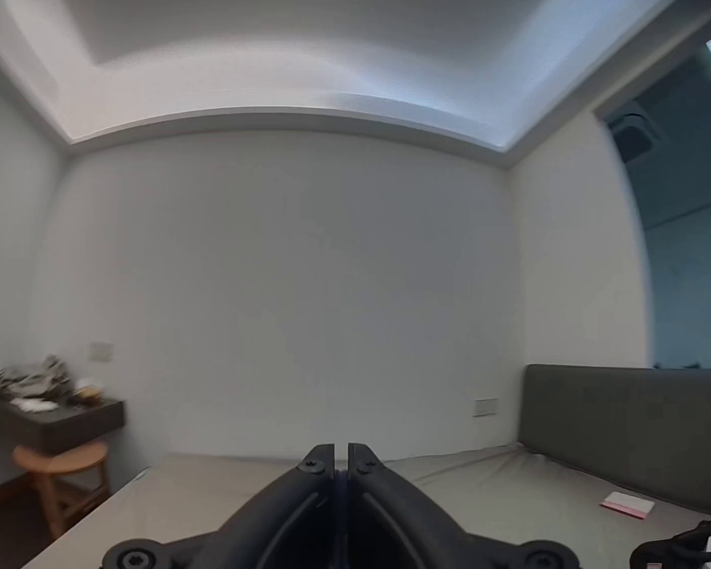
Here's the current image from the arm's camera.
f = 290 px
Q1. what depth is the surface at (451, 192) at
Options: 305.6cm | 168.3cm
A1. 168.3cm

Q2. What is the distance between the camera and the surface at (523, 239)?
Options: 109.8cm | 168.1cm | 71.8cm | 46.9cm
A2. 168.1cm

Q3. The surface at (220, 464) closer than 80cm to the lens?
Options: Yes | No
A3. No

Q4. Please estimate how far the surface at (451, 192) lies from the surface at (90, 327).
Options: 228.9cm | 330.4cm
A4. 228.9cm

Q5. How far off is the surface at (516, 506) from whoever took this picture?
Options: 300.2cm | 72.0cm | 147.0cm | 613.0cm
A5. 72.0cm

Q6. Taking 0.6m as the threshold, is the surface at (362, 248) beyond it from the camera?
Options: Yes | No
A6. Yes

